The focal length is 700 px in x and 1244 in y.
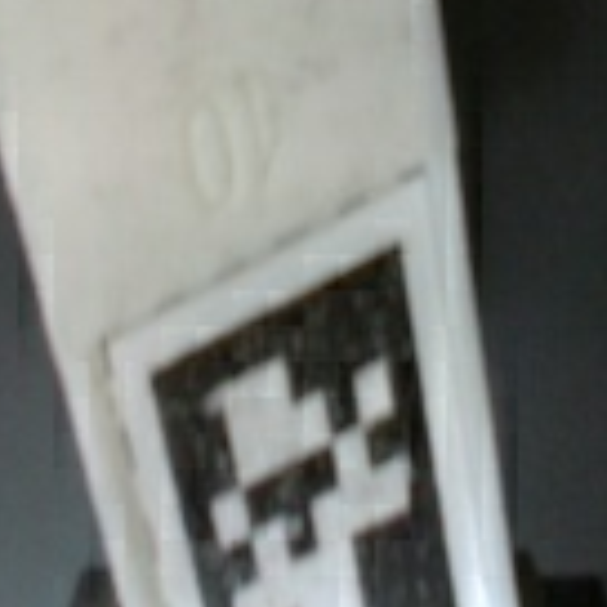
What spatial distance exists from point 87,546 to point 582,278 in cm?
8.9

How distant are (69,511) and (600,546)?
0.095 meters

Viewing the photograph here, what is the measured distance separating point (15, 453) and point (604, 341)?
10.1 cm

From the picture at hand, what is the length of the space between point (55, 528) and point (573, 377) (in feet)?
0.298

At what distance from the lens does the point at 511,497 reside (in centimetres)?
12.7

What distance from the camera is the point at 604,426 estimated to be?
0.126 meters

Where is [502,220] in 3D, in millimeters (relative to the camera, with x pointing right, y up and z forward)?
(33, 8, 117)

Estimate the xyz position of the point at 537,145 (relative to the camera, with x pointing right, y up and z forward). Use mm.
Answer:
(38, 15, 115)

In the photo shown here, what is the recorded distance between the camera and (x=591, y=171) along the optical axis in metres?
0.116

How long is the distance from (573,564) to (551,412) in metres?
0.019

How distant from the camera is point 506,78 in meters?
0.112

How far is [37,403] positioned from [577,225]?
92 millimetres

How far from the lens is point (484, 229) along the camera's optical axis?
117 millimetres

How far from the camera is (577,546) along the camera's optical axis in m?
0.131

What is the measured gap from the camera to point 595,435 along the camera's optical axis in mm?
126

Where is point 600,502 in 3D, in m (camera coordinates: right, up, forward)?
(0.054, -0.020, 0.129)

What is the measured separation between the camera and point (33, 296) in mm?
114

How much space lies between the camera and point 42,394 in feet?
0.387
